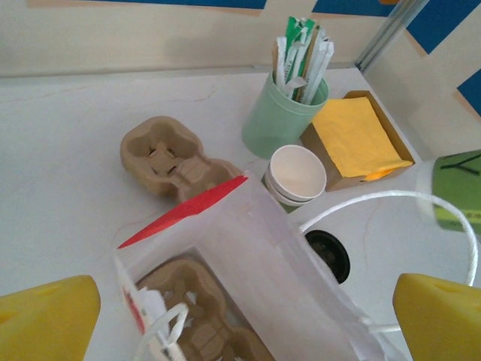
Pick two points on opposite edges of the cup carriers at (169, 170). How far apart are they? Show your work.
True size ≈ 10.9 cm
Edge pixels: (152, 193), (196, 136)
Size in the image = √((196 - 152)² + (193 - 136)²) = 72 px
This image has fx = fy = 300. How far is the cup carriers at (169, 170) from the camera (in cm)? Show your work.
Distance from the camera = focal length · true size / size in the image = 300 · 10.9 / 72 = 45.4 cm
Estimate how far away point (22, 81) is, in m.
0.511
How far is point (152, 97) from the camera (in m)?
0.572
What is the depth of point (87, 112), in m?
0.514
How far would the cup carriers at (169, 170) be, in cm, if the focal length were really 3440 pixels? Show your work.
Distance from the camera = focal length · true size / size in the image = 3440 · 10.9 / 72 = 520.8 cm
